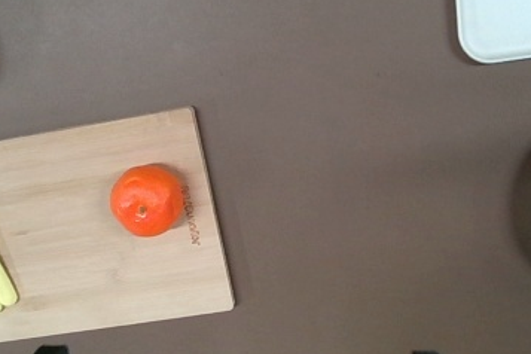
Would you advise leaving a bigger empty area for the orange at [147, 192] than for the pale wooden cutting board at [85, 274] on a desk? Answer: no
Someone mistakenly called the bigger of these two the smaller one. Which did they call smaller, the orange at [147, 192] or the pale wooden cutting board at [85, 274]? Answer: the pale wooden cutting board
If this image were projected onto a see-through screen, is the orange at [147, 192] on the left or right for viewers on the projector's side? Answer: left
